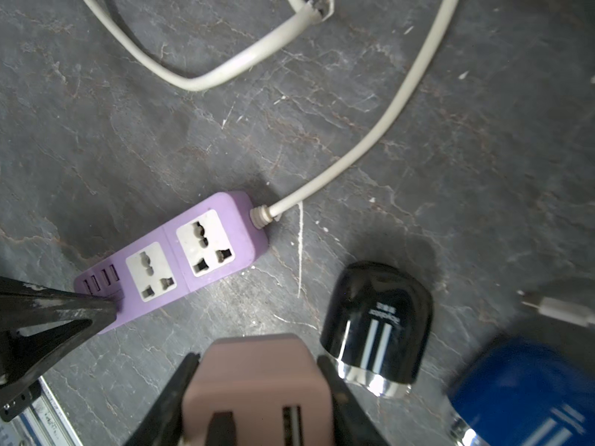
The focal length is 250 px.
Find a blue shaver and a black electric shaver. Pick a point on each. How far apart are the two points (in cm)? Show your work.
Blue shaver: pixel (536, 394), depth ≈ 12.3 cm
Black electric shaver: pixel (377, 324), depth ≈ 13.9 cm
Offset in the image plane ≈ 7.5 cm
Depth offset = 13.9 − 12.3 = 1.6 cm
Straight-line distance = √(offset in the image plane² + depth offset²) = √(7.5² + 1.6²) = 7.7 cm
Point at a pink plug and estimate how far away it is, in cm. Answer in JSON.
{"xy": [257, 382], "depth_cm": 6.9}
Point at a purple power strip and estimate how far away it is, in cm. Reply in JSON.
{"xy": [212, 247], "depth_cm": 16.4}
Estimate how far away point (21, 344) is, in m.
0.16
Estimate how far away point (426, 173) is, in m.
0.15
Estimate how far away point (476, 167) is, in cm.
14.5
